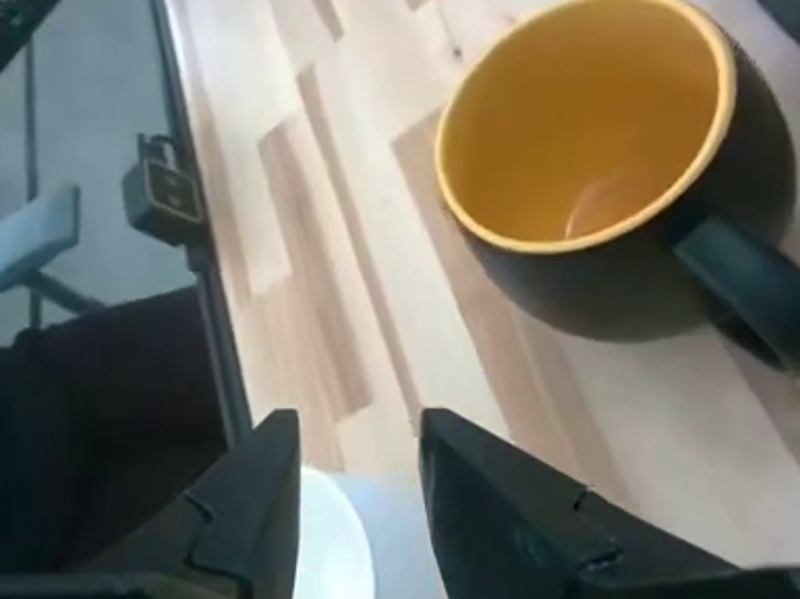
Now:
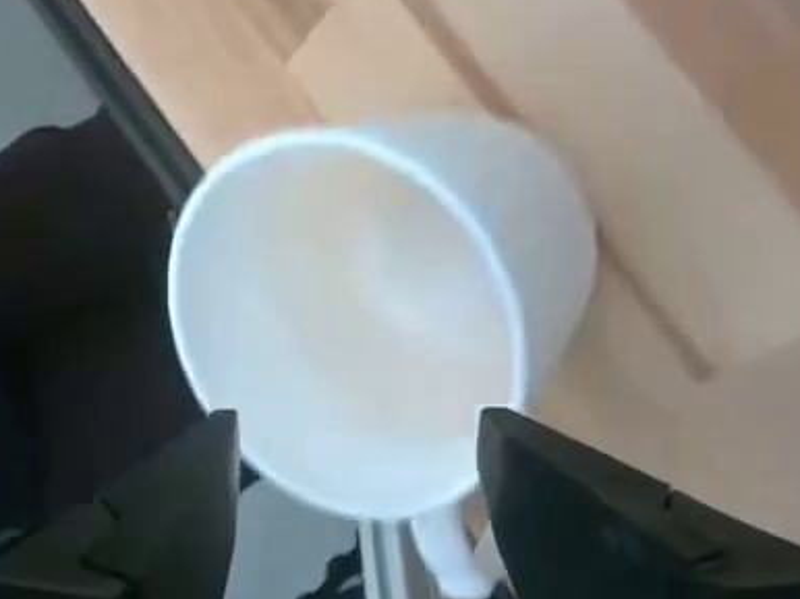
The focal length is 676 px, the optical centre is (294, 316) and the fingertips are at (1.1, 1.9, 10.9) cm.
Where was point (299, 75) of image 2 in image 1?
[340, 436]
